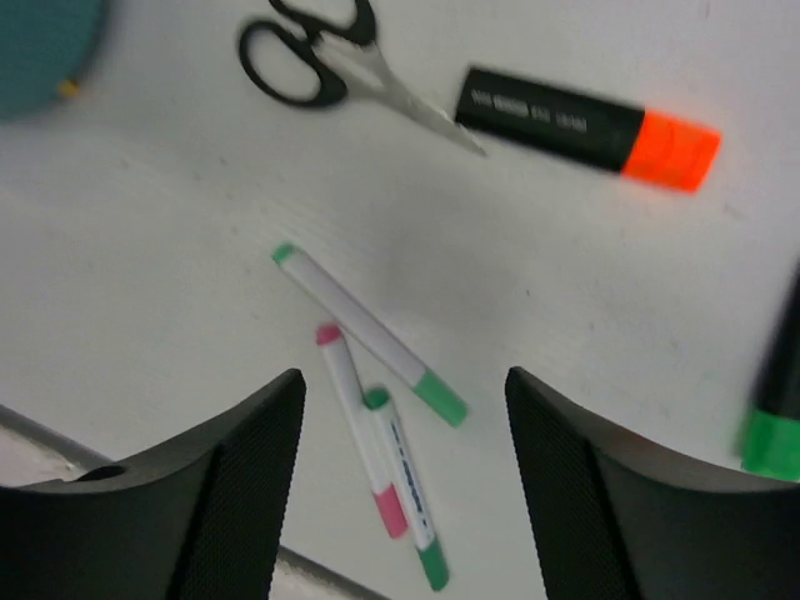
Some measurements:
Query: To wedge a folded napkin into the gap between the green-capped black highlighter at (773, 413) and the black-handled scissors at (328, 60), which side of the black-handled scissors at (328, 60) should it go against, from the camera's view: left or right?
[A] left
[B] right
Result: [B] right
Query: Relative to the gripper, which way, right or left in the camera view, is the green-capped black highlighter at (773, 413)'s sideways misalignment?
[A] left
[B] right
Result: [B] right
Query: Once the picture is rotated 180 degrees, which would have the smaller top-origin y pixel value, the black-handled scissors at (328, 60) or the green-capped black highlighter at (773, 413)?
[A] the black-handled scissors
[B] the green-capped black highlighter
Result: [B] the green-capped black highlighter
